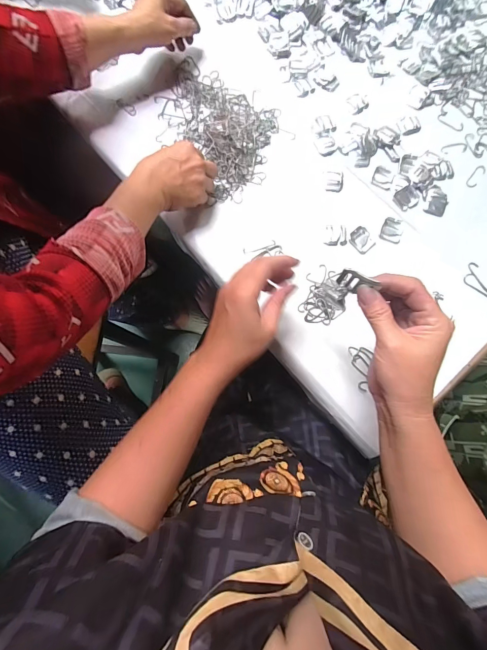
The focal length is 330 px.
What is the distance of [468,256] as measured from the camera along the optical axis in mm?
459

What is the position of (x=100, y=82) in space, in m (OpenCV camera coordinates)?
(-0.222, -0.377, 0.531)

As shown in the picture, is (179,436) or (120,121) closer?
(179,436)

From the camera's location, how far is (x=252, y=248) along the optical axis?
46.7 centimetres

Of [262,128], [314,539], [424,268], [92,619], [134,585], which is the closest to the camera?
[92,619]

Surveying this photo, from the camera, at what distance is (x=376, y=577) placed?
21.9 cm

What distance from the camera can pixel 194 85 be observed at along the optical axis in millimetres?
540

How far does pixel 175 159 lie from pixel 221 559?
0.409m

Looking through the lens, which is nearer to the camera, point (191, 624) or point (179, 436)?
point (191, 624)

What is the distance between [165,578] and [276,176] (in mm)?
482

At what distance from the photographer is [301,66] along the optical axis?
0.542 metres

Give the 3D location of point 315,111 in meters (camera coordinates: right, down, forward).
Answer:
(0.114, -0.335, 0.522)

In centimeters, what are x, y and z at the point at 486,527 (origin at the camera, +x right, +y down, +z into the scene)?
(21.2, 17.7, 28.1)

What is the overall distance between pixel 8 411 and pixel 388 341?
0.483 m

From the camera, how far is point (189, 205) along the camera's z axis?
432 mm

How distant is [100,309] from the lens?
12.63 inches

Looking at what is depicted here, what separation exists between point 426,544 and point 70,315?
355 mm

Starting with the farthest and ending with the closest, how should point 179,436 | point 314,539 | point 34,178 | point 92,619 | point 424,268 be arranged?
point 34,178
point 424,268
point 179,436
point 314,539
point 92,619

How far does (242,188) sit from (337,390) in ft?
1.036

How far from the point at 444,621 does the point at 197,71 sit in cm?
72.2

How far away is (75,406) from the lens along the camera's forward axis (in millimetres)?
490

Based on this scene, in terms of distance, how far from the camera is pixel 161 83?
544mm

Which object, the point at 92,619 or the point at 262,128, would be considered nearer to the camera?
the point at 92,619
